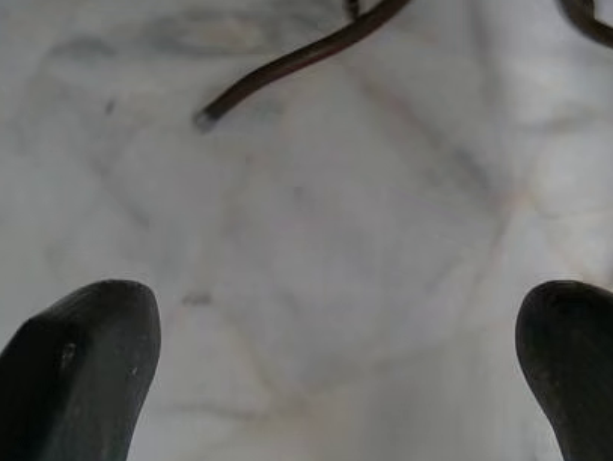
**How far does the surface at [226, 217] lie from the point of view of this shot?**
Roughly 763 mm.

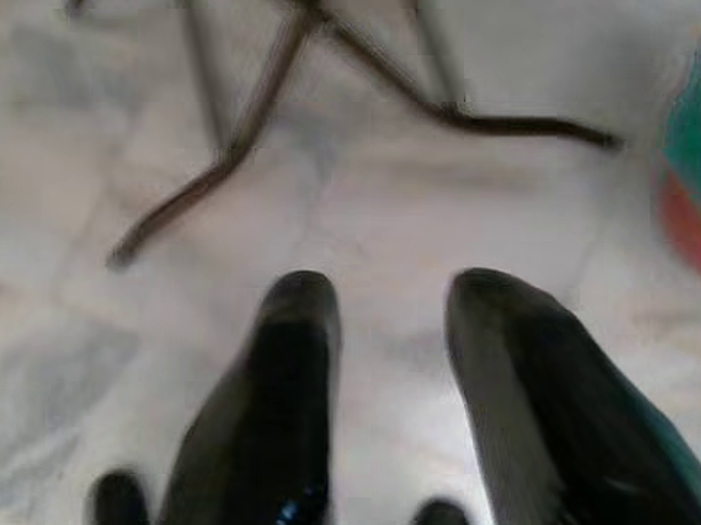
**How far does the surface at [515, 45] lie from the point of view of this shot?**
Roughly 843 mm.

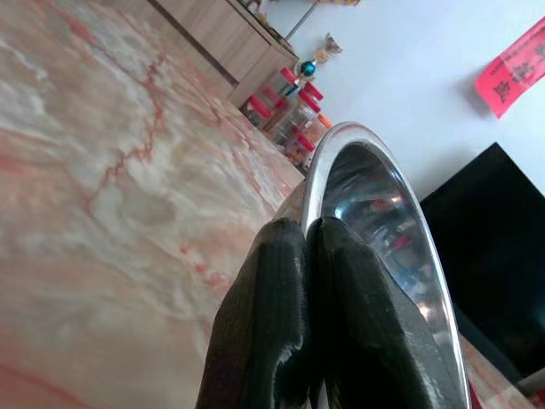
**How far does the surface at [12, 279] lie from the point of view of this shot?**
Roughly 207 mm.

